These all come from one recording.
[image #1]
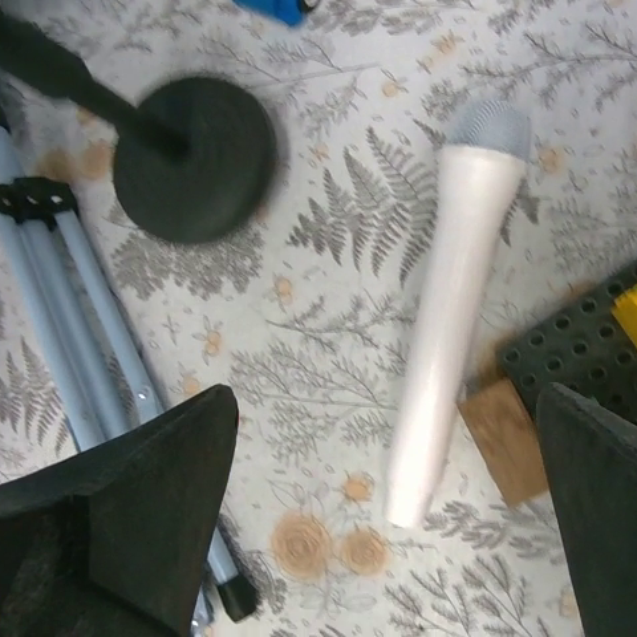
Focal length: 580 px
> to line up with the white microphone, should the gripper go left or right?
right
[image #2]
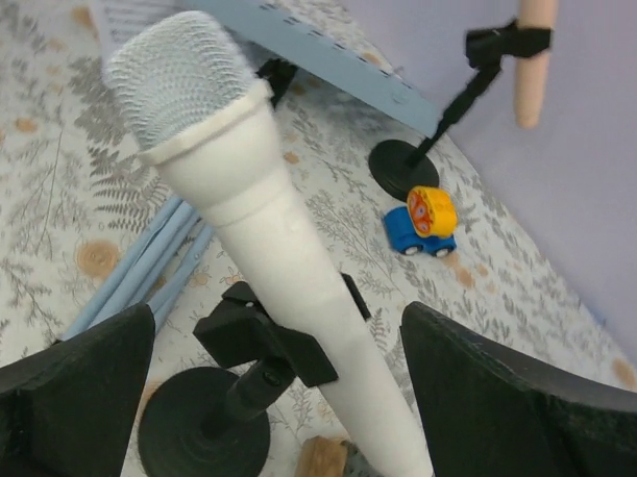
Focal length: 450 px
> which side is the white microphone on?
left
